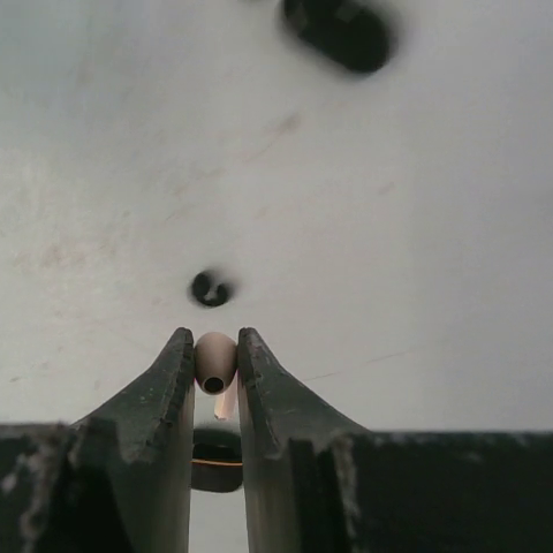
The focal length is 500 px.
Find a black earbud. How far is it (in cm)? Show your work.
Position in the image: (212, 287)
Edge pixels: (194, 276), (226, 302)
Apparent span = sqrt((226 - 194)^2 + (302 - 276)^2) = 41 px
Real span ≈ 2.6 cm
Distance from the camera = focal length * real span / apparent span = 500 * 2.6 / 41 = 31.7 cm
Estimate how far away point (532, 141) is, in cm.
29.6
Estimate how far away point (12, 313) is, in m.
0.337
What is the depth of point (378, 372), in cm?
34.1
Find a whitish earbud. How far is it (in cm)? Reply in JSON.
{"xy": [214, 360], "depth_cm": 13.9}
